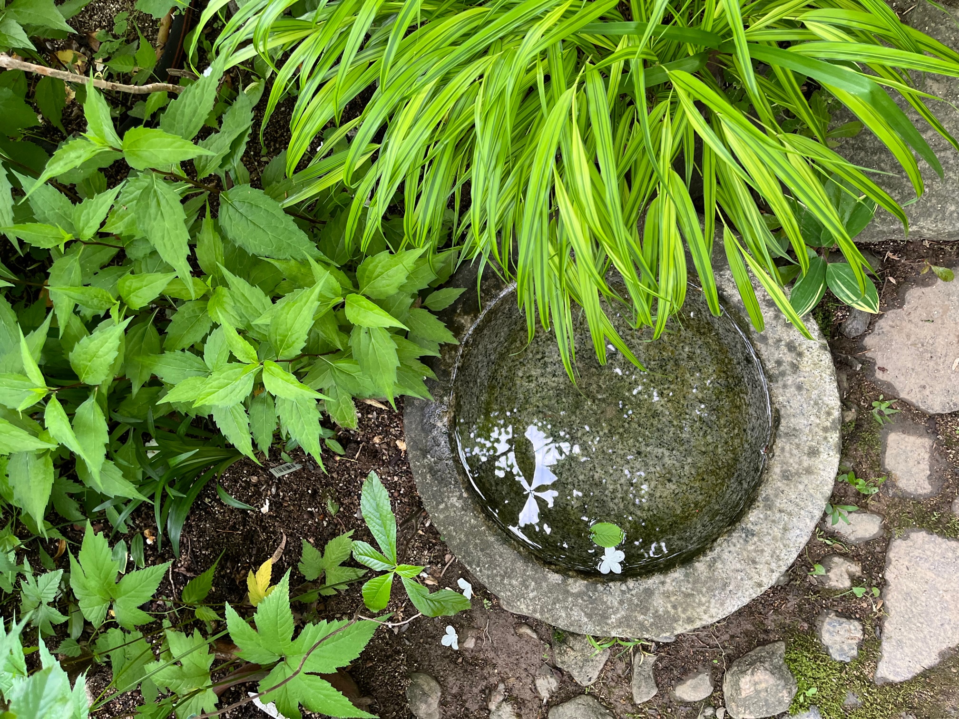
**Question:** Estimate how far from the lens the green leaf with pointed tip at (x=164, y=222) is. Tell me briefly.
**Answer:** Close to 53.7 centimeters.

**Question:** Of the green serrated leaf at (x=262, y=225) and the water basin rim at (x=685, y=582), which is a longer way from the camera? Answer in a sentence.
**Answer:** My answer is the water basin rim.

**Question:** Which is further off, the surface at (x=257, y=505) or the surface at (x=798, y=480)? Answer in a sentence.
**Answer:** The surface at (x=257, y=505) is the more distant one.

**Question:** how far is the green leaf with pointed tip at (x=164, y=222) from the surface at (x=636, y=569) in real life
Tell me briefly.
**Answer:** About 53.7 centimeters apart.

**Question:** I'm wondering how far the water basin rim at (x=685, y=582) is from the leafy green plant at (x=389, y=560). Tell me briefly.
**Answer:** 29.4 centimeters or so.

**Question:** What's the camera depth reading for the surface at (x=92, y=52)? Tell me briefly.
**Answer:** 86.5 centimeters, roughly.

